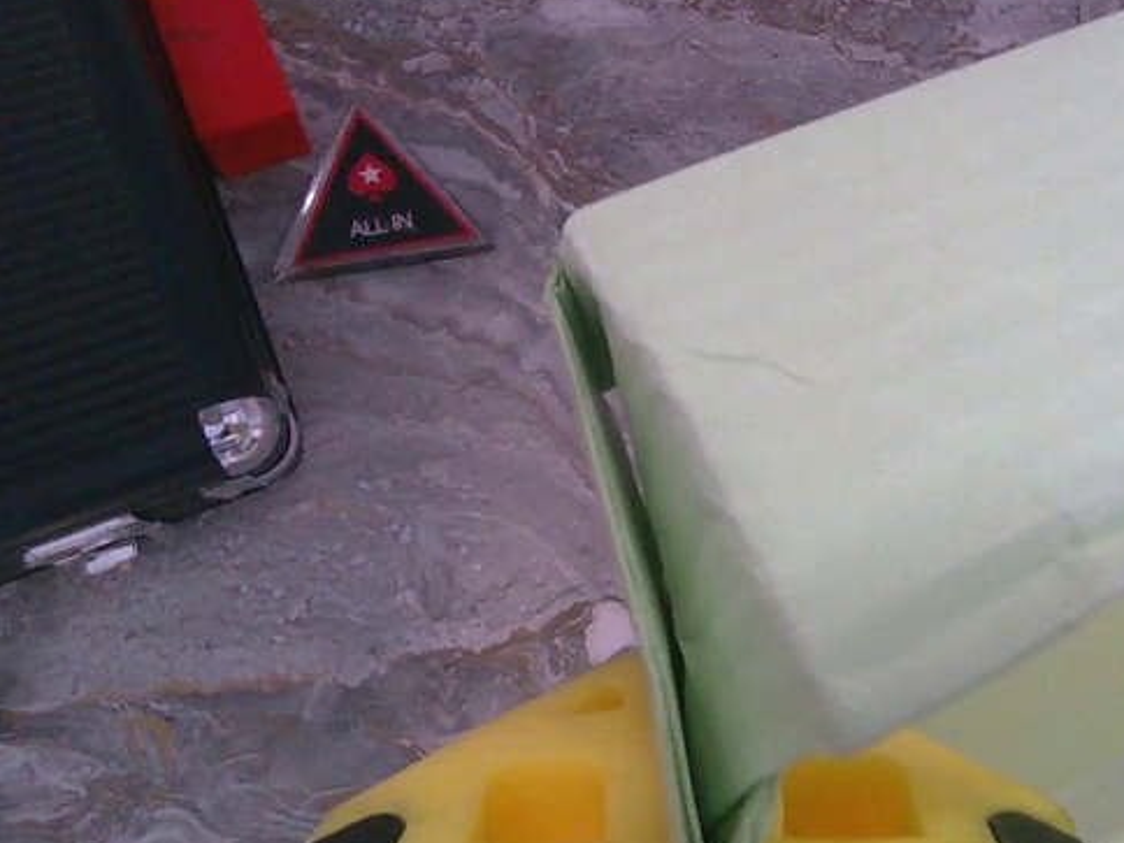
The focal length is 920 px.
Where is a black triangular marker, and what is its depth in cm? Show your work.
Pixel: (375, 212)
Opposite edges: (324, 273), (424, 173)
Span in pixels = √((424 − 324)² + (273 − 173)²) = 141 px
Real span ≈ 4.6 cm
Distance from the camera = focal length × real span ÷ span in pixels = 920 × 4.6 ÷ 141 = 30.0 cm
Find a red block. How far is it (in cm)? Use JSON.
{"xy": [235, 91], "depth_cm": 27.3}
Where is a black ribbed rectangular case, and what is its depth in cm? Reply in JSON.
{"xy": [105, 398], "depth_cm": 21.4}
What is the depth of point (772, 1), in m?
0.349
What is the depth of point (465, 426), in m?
0.294
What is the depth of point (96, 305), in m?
0.218
